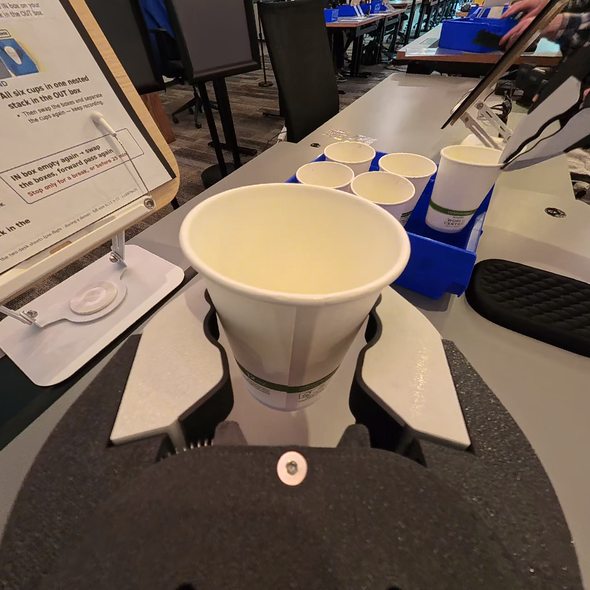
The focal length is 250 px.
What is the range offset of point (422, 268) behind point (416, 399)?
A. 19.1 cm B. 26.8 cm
B.
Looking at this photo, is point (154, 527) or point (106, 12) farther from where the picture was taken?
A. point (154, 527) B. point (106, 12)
B.
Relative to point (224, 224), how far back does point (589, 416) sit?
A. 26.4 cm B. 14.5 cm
B.
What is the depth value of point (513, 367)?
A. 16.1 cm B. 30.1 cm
B.
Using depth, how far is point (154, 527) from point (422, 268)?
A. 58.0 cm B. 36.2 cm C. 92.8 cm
B.
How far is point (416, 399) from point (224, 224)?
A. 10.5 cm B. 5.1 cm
A.
